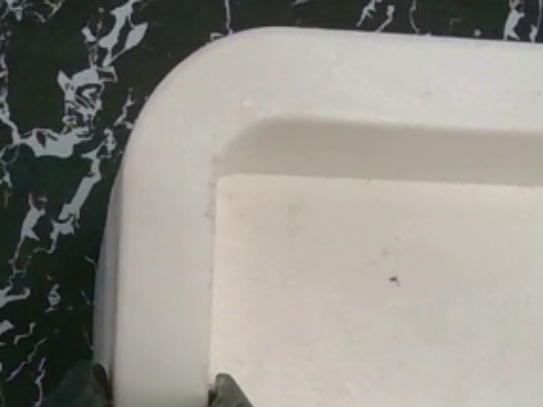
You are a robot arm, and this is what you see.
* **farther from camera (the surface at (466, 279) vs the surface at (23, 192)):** surface at (23, 192)
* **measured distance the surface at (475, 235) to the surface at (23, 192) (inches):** 10.5
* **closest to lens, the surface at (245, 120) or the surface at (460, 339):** surface at (245, 120)
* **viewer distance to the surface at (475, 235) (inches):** 6.8
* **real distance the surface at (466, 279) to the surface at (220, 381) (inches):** 2.5
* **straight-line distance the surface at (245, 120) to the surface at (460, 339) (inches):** 2.6
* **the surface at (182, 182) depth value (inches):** 5.4
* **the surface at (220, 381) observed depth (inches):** 5.2
